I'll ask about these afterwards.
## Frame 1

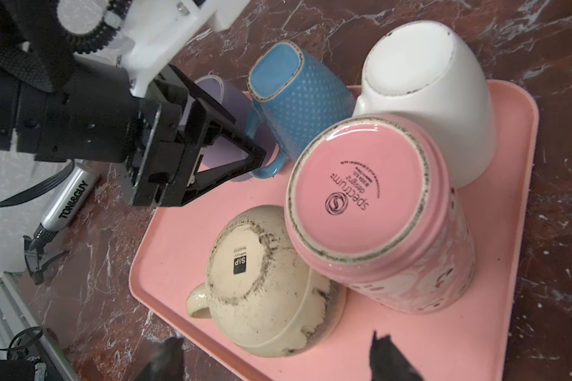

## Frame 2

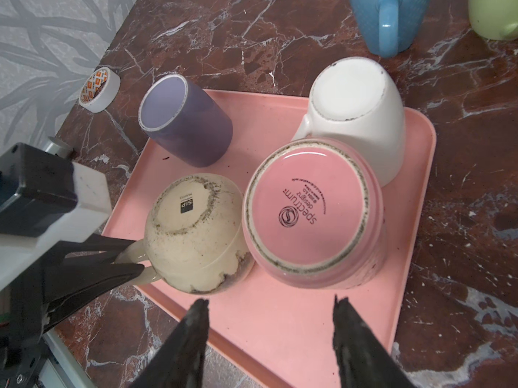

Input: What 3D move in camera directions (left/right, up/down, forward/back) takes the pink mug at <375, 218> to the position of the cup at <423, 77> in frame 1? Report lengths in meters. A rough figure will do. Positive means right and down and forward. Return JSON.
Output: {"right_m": 0.04, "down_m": -0.07, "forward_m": 0.03}
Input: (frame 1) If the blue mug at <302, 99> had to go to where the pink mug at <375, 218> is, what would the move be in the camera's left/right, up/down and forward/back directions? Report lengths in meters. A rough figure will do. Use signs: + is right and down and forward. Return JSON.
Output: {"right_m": 0.03, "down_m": 0.07, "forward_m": -0.10}
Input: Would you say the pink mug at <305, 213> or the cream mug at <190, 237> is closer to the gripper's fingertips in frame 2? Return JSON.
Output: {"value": "pink mug"}
